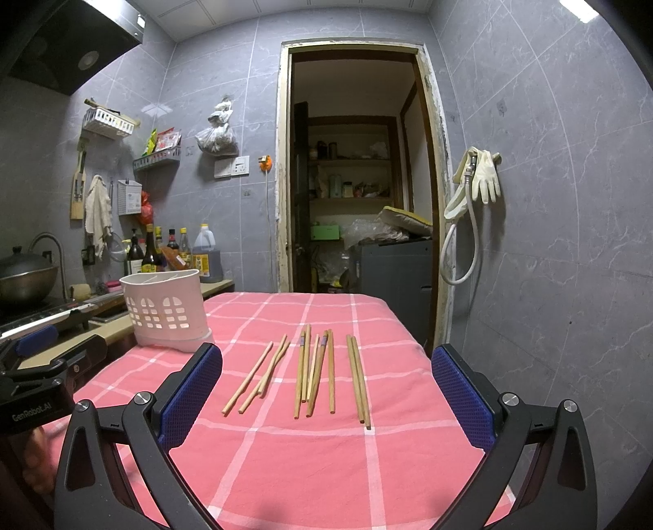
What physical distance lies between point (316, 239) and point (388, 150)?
1102mm

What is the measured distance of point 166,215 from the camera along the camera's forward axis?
3.443 feet

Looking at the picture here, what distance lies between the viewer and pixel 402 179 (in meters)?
2.098

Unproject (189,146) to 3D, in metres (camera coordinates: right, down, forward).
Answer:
(-0.667, -0.623, 0.996)

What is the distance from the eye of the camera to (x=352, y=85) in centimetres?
168.1

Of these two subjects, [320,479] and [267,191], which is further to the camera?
[267,191]

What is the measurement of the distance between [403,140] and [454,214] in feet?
4.968

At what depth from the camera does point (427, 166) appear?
1.528 metres

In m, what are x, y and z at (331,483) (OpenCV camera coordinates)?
(0.005, 0.156, 0.136)

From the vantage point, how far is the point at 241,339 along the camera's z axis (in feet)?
1.365

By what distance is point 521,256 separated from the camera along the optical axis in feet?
2.041

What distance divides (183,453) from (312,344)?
279 mm

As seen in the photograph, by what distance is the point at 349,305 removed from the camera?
1.940 feet

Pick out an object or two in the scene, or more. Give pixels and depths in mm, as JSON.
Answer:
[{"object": "open doorway", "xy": [350, 195], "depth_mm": 2256}, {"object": "worktop", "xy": [309, 468], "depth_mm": 153}, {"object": "hose", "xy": [476, 245], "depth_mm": 861}]

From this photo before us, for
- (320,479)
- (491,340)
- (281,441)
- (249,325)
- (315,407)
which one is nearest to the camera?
(320,479)

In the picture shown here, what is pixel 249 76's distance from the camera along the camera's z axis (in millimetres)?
933

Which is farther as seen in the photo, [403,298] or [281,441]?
[403,298]

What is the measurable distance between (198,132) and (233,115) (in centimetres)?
19.8
